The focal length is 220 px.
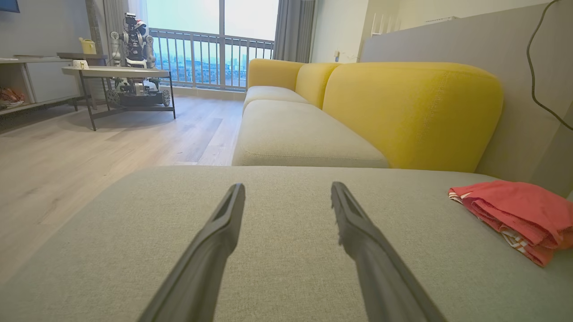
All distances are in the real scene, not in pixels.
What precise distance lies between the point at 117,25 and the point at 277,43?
87.24 inches

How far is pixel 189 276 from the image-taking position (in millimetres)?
60

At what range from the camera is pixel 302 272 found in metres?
0.260

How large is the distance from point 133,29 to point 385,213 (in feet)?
9.891

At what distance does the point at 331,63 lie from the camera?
5.971 feet

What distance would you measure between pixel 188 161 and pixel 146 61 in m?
1.843

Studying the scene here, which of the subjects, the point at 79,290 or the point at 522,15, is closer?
the point at 79,290

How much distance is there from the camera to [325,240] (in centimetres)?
30.7

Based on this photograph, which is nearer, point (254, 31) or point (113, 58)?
point (113, 58)

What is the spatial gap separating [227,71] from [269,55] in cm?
76.2

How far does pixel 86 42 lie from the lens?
86.81 inches

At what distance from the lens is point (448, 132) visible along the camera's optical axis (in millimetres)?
717

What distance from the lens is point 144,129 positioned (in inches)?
71.43

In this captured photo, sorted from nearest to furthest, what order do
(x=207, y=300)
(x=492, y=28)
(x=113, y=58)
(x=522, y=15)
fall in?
(x=207, y=300) → (x=522, y=15) → (x=492, y=28) → (x=113, y=58)

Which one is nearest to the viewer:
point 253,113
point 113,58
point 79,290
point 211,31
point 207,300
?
point 207,300

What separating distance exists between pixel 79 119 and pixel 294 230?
2507mm

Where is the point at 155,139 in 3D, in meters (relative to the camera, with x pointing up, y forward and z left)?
(0.234, 1.634, 0.989)

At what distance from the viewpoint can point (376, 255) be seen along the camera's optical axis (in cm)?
6.7

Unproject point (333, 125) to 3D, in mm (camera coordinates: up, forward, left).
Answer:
(221, 1065, -226)

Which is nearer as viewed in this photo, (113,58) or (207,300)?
(207,300)

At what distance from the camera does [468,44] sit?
85.0 centimetres

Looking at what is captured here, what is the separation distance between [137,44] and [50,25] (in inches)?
31.77

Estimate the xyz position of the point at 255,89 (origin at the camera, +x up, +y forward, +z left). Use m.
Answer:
(0.845, 2.261, 0.320)
